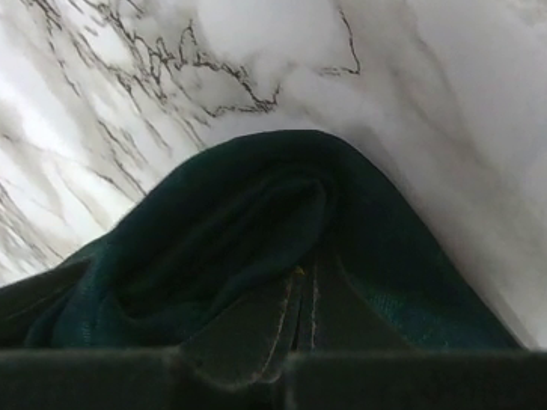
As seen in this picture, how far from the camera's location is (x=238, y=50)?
0.14 metres

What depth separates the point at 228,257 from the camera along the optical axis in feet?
0.42

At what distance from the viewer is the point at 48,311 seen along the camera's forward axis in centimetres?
9.7

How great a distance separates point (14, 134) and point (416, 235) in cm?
16.1

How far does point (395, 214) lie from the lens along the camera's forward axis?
13.7 cm

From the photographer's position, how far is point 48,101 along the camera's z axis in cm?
20.3

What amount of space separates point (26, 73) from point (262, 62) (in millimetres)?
100

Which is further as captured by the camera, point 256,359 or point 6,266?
point 6,266

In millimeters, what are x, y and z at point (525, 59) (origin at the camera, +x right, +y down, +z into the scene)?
(47, -27, 105)

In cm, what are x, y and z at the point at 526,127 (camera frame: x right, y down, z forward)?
(5.0, -1.5, 11.2)

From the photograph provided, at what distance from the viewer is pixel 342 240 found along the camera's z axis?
0.14 metres

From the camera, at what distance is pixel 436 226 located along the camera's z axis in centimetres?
13.7

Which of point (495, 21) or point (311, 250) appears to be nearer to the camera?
point (495, 21)

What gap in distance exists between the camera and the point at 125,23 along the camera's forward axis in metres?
0.16

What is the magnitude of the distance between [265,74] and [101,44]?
0.188 feet

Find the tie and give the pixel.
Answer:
(238, 226)

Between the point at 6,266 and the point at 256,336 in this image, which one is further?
the point at 6,266

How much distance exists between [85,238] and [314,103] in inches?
5.28
